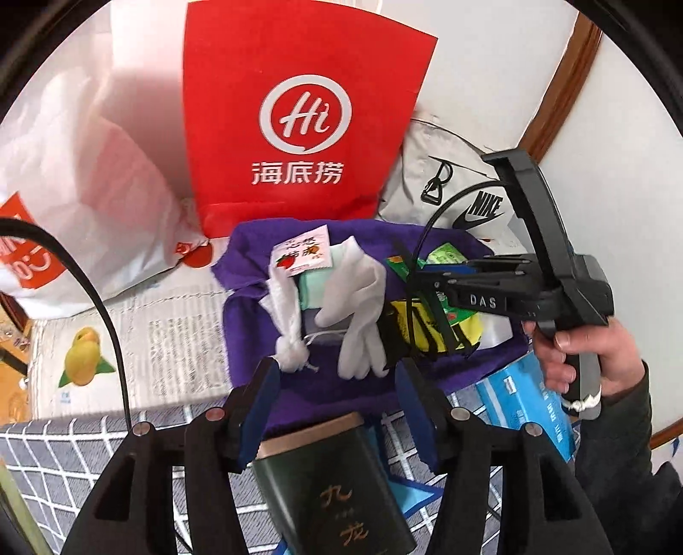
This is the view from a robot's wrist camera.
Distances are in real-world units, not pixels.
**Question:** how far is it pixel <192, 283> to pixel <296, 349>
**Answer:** The vector from pixel <192, 283> to pixel <296, 349> has a length of 13.9 cm.

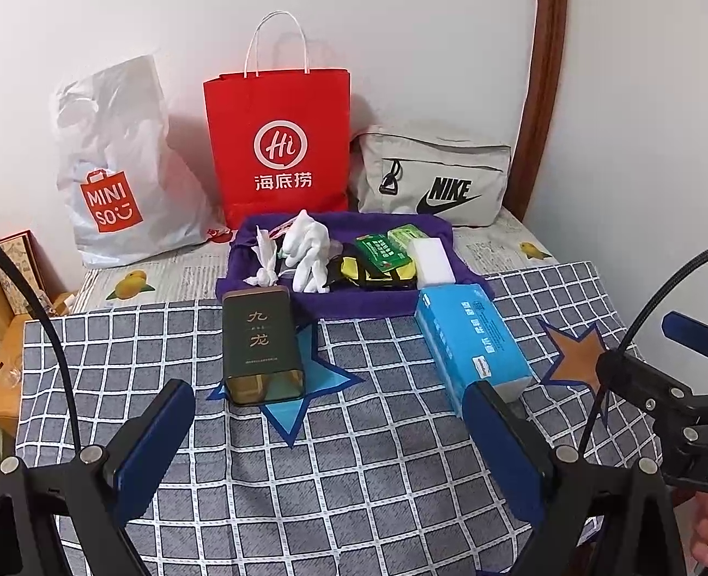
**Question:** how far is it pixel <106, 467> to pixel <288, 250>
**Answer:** The vector from pixel <106, 467> to pixel <288, 250> has a length of 40.1 cm.

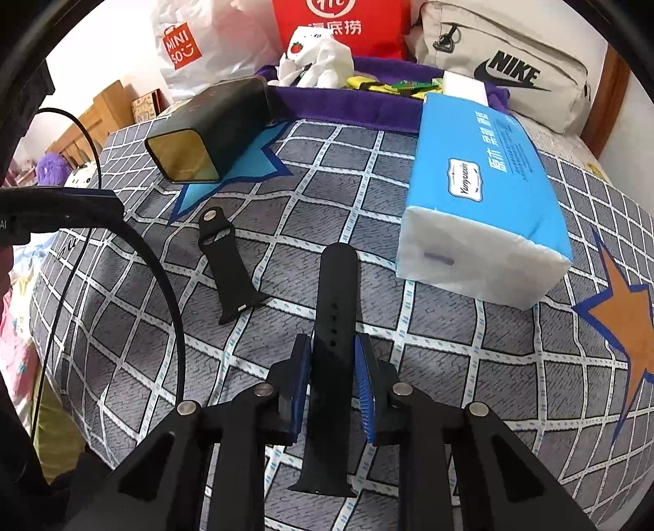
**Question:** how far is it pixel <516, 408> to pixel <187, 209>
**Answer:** The vector from pixel <516, 408> to pixel <187, 209> has a length of 26.6 cm.

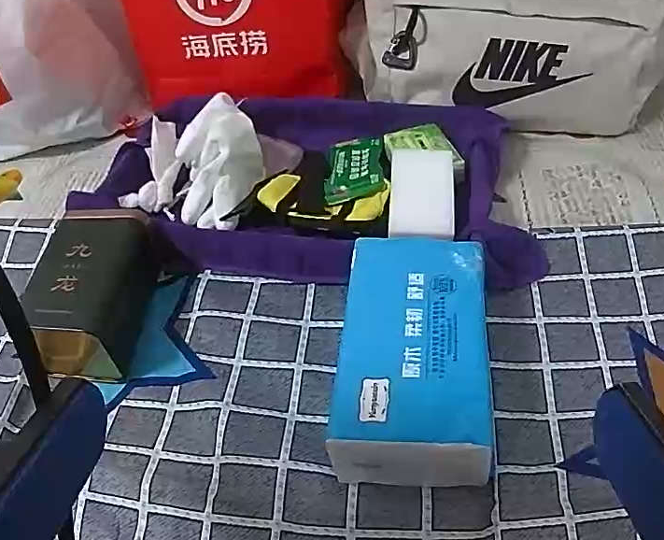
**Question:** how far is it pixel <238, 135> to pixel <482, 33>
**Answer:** The vector from pixel <238, 135> to pixel <482, 33> has a length of 25.2 cm.

